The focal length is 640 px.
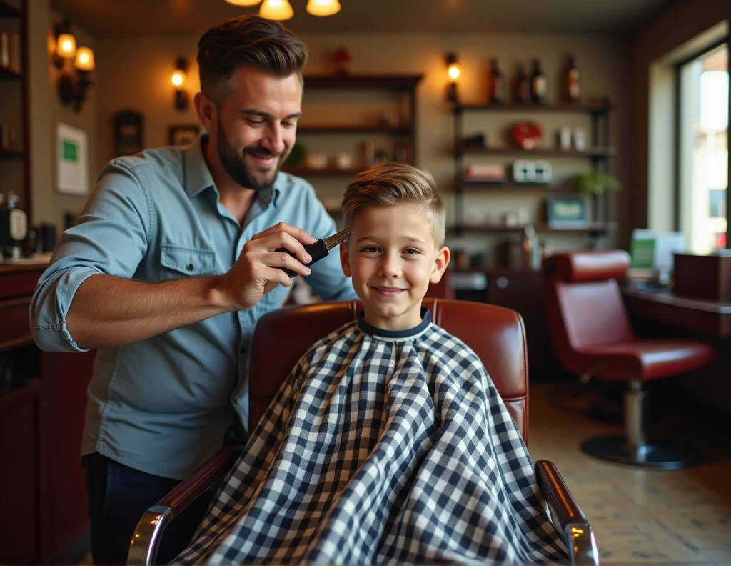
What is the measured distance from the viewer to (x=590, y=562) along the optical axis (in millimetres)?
1046

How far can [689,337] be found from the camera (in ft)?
14.7

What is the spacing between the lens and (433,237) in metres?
1.49

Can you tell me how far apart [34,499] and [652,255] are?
4211 mm

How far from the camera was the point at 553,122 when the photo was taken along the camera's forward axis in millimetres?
5902

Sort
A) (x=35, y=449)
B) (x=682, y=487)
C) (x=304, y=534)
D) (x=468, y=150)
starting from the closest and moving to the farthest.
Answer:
(x=304, y=534) < (x=35, y=449) < (x=682, y=487) < (x=468, y=150)

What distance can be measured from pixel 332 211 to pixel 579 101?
8.11 feet

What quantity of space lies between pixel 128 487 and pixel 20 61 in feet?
11.0

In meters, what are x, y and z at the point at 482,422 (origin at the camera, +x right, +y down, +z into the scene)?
(0.25, 0.30, 1.37)

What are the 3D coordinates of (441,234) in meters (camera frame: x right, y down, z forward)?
(0.18, -0.12, 1.53)

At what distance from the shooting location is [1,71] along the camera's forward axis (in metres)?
3.84

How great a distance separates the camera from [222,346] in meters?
1.59

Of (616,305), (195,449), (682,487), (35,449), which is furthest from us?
(616,305)

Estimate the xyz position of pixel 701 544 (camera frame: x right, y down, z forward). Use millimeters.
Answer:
(1336, 1040, 2553)

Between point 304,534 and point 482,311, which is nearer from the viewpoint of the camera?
point 304,534

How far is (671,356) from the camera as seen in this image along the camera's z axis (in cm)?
341

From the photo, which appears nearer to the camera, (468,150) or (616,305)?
(616,305)

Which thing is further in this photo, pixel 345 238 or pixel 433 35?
pixel 433 35

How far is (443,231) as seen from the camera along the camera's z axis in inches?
60.5

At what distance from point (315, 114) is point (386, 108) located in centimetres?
66

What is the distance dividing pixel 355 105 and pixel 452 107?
89 cm

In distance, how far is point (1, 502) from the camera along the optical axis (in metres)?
2.11

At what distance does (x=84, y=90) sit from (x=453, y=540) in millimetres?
5386
